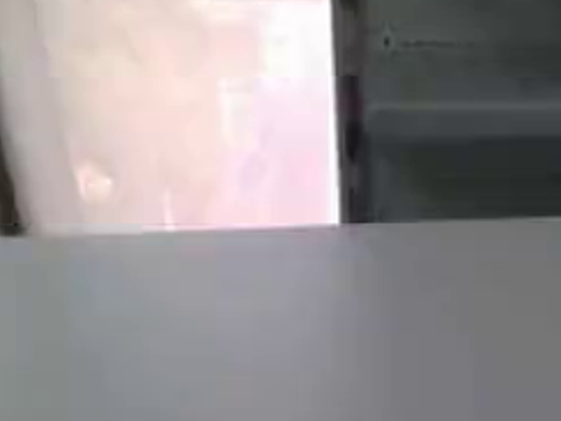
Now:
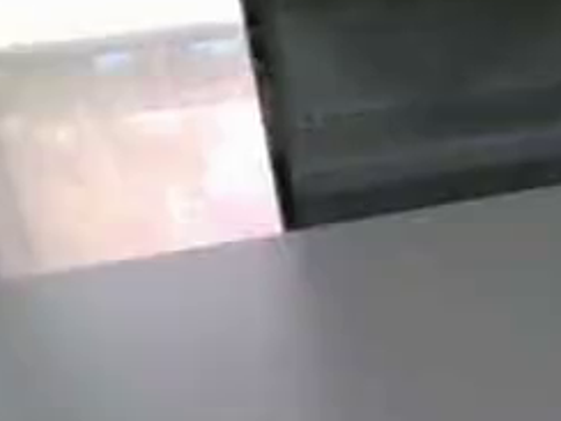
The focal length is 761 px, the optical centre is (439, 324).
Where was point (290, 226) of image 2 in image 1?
[351, 168]
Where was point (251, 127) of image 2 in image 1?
[321, 33]
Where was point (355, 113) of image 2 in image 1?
[440, 42]
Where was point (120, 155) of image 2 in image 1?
[169, 49]
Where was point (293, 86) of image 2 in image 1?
out of view
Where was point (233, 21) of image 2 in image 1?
out of view
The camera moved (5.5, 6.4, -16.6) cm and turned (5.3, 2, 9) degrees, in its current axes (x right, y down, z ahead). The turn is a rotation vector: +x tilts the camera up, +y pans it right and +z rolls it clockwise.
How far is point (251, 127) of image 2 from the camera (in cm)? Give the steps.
Match in image 1: (321, 33)
Lens distortion: small
With the camera's turn undone = (321, 33) rotated by (-5.3, -2, -9) degrees = (260, 132)
Parallax in x = 260 − 251 = 9 px, too small to triangulate
Depth ≈ 161.2 cm
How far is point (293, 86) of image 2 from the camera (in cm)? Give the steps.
Match in image 1: out of view, so can't triangulate
Depth ≈ 141.5 cm
